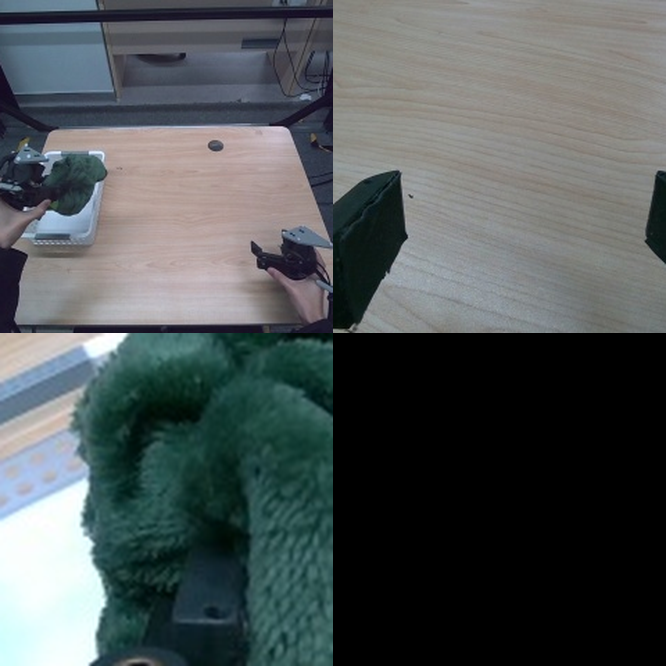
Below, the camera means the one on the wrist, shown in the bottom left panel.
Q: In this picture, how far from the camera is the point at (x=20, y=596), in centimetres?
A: 34.9 cm
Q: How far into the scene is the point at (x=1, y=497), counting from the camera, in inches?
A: 14.3 in
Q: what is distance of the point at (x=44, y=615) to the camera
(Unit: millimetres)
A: 341 mm
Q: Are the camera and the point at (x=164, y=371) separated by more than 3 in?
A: yes
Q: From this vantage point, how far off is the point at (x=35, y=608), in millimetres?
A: 344 mm
